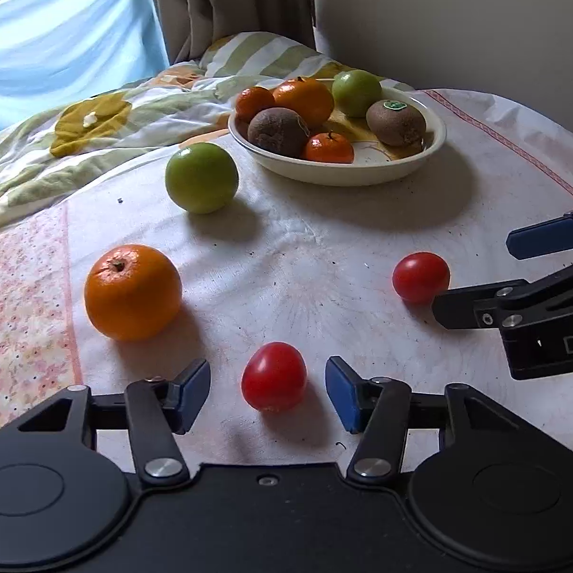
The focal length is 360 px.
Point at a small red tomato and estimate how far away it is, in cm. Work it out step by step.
Location: (274, 376)
Edges: (273, 342), (273, 411)
Size in the image = 411 − 342 = 69 px
True size ≈ 3.2 cm
Distance from the camera = focal length × true size ÷ size in the image = 360 × 3.2 ÷ 69 = 16.7 cm
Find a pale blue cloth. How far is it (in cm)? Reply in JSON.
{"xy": [82, 34], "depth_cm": 101.0}
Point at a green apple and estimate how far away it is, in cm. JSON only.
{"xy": [201, 173], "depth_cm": 24.3}
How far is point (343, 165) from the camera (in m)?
0.23
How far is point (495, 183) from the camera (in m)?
0.27
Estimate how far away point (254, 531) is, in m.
0.05
